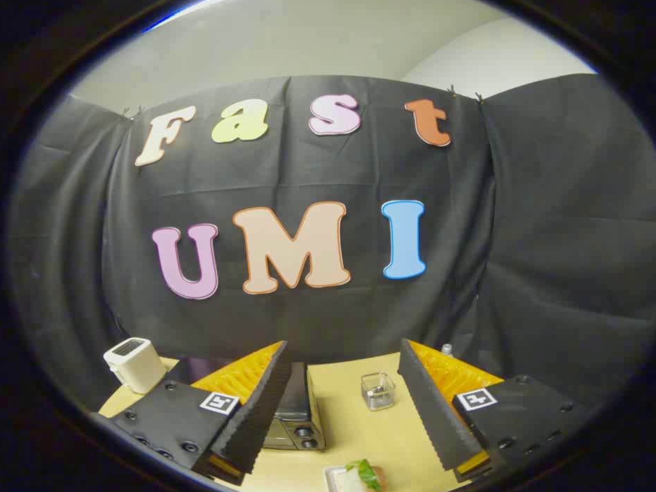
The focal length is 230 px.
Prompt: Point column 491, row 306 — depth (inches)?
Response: approx. 28.9 in

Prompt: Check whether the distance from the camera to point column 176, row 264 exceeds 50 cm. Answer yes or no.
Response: yes

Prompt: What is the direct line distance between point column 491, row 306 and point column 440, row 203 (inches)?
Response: approx. 20.9 in

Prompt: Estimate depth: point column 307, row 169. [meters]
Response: approx. 0.724 m

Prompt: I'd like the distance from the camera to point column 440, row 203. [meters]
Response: approx. 0.767 m

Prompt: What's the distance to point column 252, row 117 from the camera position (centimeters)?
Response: approx. 71.0 cm

